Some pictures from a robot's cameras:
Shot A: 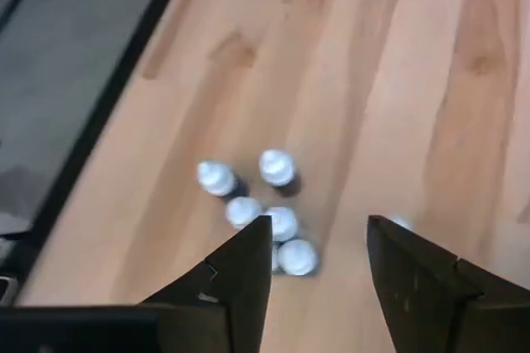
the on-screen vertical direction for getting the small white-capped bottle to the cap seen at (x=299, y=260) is down
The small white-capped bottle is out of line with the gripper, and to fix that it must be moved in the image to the right.
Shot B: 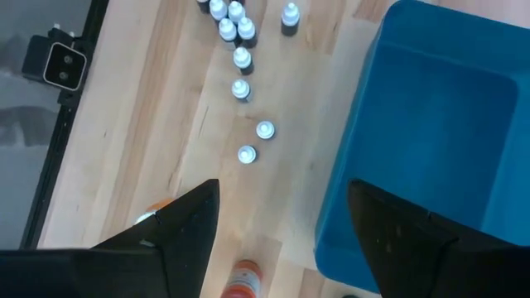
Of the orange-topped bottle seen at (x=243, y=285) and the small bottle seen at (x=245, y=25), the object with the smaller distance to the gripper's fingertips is the orange-topped bottle.
